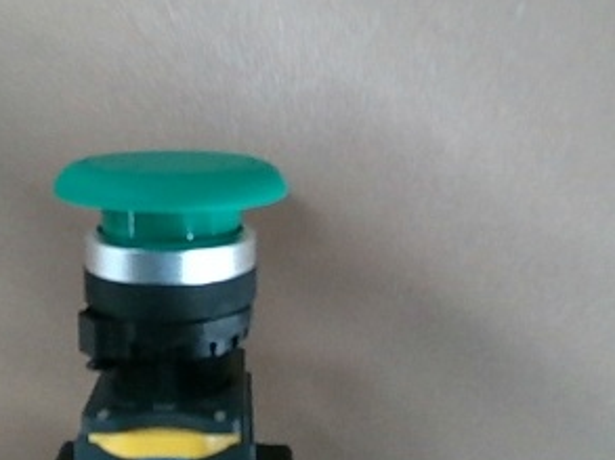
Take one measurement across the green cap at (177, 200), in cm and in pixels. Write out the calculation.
Physical span: about 3.4 cm
Opposite edges: (64, 200), (278, 200)
Span in the image = 278 - 64 = 214 px
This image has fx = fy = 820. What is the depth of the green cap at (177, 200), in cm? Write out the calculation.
Distance from the camera = focal length * physical span / span in the image = 820 * 3.4 / 214 = 13.0 cm
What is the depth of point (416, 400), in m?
0.197
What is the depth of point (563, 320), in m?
0.194
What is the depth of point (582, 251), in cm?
19.2
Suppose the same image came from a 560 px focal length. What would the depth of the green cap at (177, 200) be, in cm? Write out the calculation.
Distance from the camera = focal length * physical span / span in the image = 560 * 3.4 / 214 = 8.9 cm
